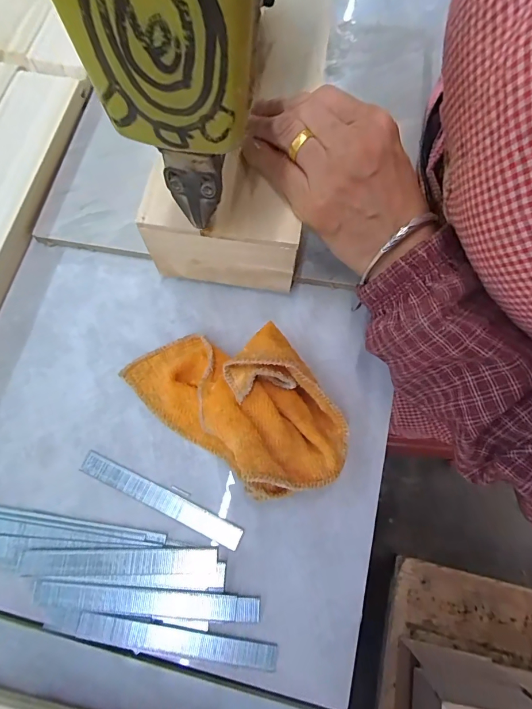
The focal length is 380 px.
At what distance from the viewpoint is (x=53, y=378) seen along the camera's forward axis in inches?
10.69

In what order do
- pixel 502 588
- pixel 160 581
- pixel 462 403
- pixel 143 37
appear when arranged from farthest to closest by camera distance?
pixel 502 588 → pixel 160 581 → pixel 462 403 → pixel 143 37

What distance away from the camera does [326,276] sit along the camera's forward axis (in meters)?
0.292

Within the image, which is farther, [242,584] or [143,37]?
[242,584]

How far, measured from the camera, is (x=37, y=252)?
304 millimetres

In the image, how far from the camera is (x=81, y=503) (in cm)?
24.5

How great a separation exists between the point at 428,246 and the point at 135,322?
208mm

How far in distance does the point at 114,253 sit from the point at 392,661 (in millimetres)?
526

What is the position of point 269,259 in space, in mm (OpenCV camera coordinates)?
(2, -62, 247)

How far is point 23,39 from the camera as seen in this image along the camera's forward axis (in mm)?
342

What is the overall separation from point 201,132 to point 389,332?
5.40 inches

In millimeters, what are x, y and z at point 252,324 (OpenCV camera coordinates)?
(-10, -23, 289)

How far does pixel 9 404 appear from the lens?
0.866 feet

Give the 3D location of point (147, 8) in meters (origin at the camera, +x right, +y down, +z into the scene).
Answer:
(-0.032, -0.094, 0.103)

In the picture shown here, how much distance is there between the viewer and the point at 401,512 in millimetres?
902

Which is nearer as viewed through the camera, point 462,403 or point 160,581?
point 462,403

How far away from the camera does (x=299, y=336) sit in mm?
287

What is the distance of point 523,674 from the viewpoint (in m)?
0.406

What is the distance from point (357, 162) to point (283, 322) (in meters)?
0.122

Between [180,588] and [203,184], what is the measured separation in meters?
0.230

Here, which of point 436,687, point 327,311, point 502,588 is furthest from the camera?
point 502,588

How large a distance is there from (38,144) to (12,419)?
0.726 feet

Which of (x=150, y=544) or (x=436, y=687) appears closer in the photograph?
(x=150, y=544)
